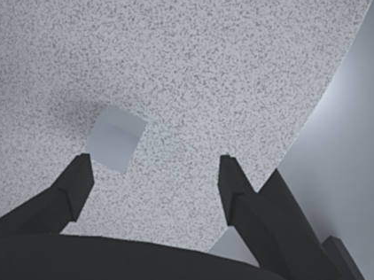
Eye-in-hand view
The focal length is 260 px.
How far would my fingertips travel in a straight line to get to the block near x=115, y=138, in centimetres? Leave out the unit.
3.8
